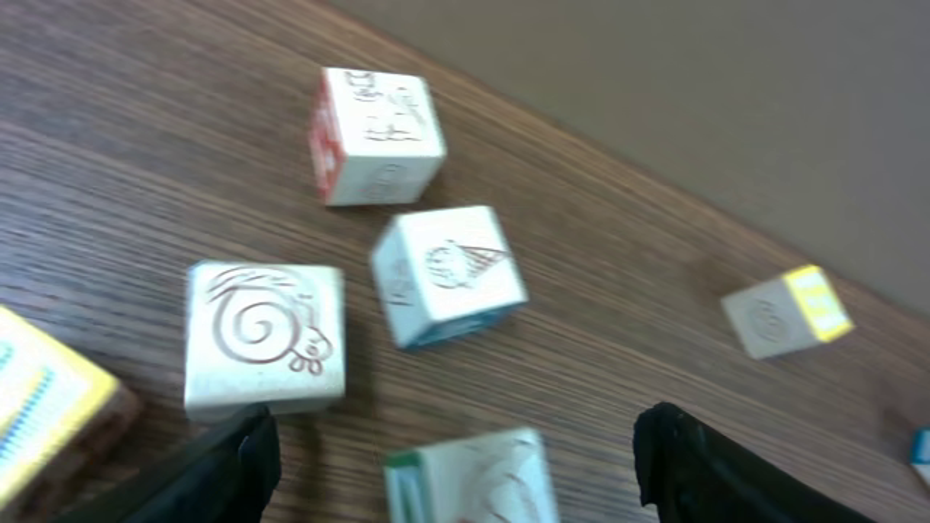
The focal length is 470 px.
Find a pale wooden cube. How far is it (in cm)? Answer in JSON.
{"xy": [443, 266], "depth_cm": 12.7}
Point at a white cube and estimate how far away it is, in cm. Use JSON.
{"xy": [266, 353], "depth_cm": 10.0}
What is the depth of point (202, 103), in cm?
14.9
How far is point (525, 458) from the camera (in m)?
0.112
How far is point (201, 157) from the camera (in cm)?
14.2
